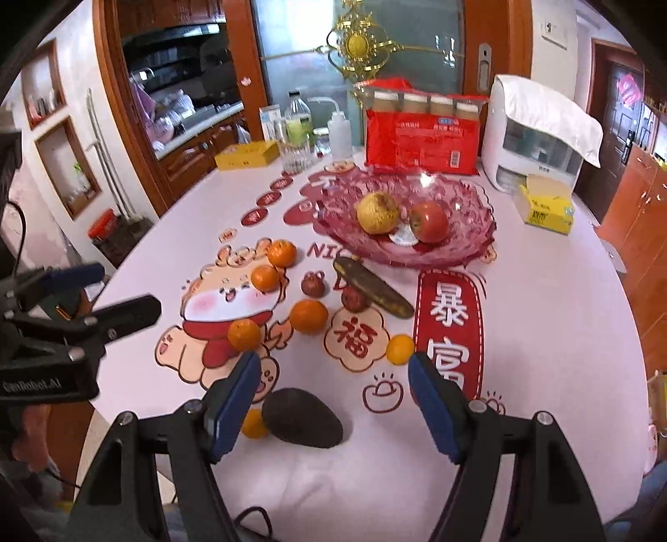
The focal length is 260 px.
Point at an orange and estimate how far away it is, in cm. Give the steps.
Location: (309, 317)
Edges: (291, 310), (326, 322)
Apparent size = √((326 − 291)² + (322 − 310)²) = 37 px
Actual size ≈ 4.4 cm
Distance from the camera = focal length × actual size / apparent size = 260 × 4.4 / 37 = 30.9 cm
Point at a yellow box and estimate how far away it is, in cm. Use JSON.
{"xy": [258, 153], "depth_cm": 61.5}
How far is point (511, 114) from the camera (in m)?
0.321
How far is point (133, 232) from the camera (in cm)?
118.6
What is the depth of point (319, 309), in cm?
29.1
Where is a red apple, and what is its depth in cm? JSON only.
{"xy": [429, 224], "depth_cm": 34.6}
